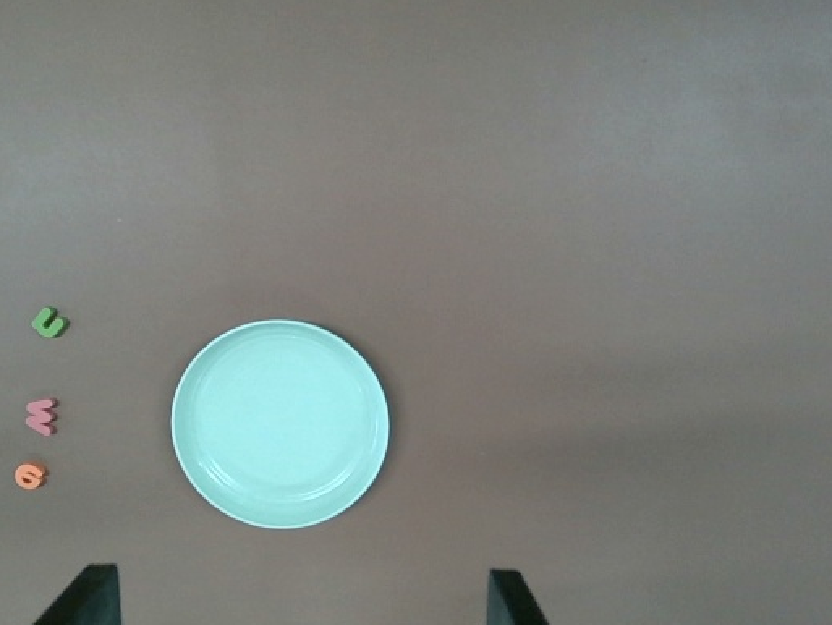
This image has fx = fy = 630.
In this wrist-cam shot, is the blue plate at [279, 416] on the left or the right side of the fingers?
left
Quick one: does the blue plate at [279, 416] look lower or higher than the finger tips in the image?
higher
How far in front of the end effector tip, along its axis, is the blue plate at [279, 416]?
0.43 m
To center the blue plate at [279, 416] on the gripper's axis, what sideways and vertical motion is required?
left: 0.05 m, then down: 0.05 m
